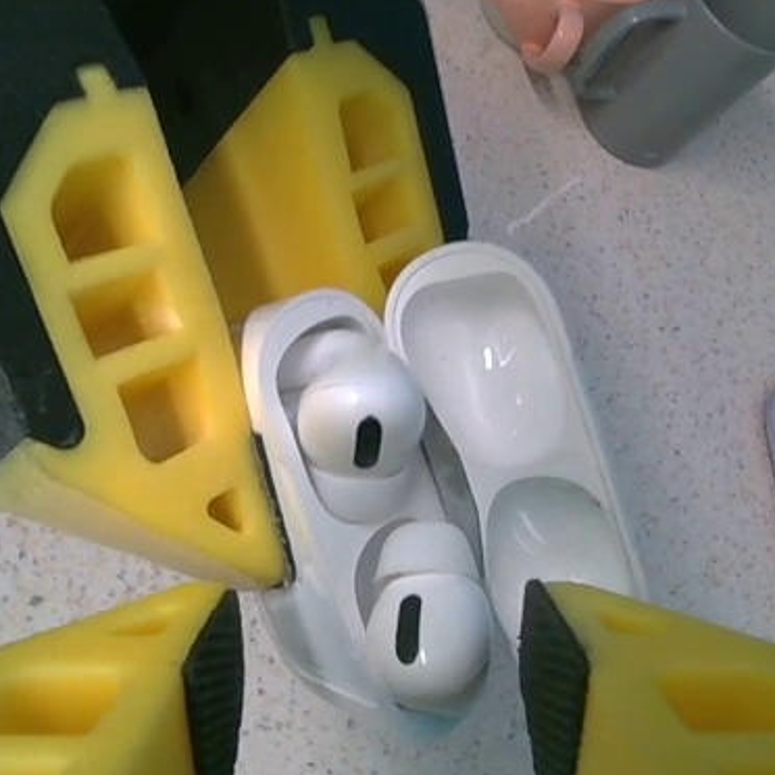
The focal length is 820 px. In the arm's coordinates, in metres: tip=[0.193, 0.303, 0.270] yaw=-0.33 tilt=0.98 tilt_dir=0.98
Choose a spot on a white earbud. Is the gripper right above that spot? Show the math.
White earbud: at (430, 628)
Going straight down, the gripper lands at: (374, 624)
Error right in the picture ≈ 0.005 m
Error up in the picture ≈ 0.000 m
Picture right, in the arm's axes = (cos(yaw), sin(yaw)) = (cos(-0.33), sin(-0.33)) = (0.946, -0.324)
Picture up, in the arm's axes = (-sin(yaw), cos(yaw)) = (0.324, 0.946)
Move = error right × picture right + error up × picture up = 0.005 × (0.946, -0.324) + 0.000 × (0.324, 0.946) = (0.005, -0.002) m
Target = tip + move = (0.193, 0.303) + (0.005, -0.002) = (0.198, 0.301) m
Distance to move = √(0.005² + (-0.002)²) = 0.005 m
Lined up (within 0.02 m)? 0.005 < 0.02, so yes
